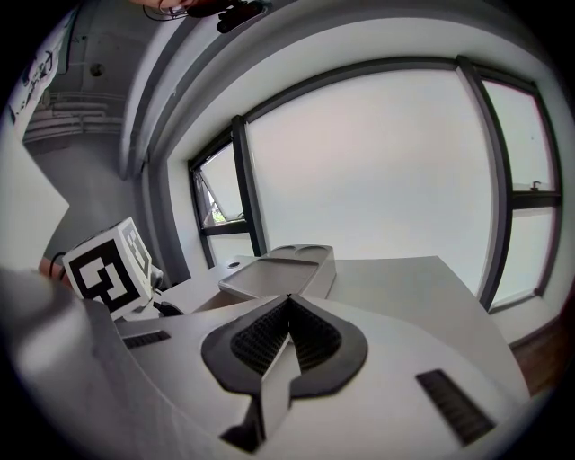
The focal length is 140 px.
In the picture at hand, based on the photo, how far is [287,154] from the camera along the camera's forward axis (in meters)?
0.829

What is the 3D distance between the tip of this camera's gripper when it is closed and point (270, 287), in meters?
0.142

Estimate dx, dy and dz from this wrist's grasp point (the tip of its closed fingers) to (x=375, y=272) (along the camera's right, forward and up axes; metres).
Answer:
(0.256, 0.242, -0.072)

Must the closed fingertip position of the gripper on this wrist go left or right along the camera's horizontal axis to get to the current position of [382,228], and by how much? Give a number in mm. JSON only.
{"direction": "right", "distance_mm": 515}

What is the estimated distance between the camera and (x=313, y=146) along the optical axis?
0.742 meters

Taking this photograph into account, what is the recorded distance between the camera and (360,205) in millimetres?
695

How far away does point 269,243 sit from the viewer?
1055mm

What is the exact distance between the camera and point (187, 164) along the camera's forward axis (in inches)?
52.16

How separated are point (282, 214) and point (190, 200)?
4.022 ft

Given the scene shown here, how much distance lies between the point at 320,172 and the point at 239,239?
0.913 m

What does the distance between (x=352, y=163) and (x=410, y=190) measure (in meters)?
0.341

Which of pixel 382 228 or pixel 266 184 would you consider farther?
pixel 266 184

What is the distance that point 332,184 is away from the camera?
74.3cm

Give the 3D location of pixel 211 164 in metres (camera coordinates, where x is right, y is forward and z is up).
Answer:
(-0.853, 1.284, 0.711)

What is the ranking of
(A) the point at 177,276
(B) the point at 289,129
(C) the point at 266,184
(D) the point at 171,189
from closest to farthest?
1. (B) the point at 289,129
2. (C) the point at 266,184
3. (D) the point at 171,189
4. (A) the point at 177,276

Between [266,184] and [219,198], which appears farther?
[219,198]

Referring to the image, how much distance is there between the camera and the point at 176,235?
1259mm

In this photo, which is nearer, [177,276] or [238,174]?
[238,174]

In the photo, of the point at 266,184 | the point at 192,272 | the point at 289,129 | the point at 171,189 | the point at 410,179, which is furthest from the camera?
the point at 192,272

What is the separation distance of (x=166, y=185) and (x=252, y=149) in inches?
45.05

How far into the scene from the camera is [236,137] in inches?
35.15

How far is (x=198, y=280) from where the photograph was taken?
0.481 metres

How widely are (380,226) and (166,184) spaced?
2020mm

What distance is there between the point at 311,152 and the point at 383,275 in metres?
0.749

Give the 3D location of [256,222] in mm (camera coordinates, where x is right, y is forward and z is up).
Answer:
(-247, 993, 56)

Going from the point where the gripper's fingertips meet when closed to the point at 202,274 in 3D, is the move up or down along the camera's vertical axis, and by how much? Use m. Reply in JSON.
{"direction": "down", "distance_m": 0.152}

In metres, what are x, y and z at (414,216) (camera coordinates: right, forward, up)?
(0.657, 0.564, 0.072)
